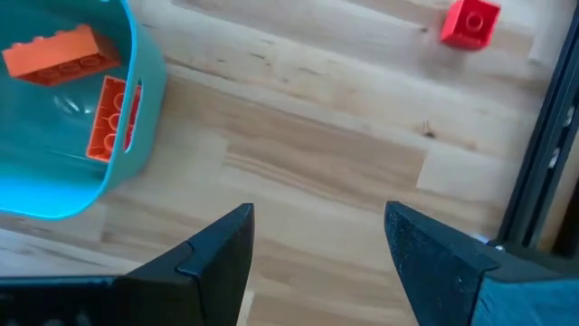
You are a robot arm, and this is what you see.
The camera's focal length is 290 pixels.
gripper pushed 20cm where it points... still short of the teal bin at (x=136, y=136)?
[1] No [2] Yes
1
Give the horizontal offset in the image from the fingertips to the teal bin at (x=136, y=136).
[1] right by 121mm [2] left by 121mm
2
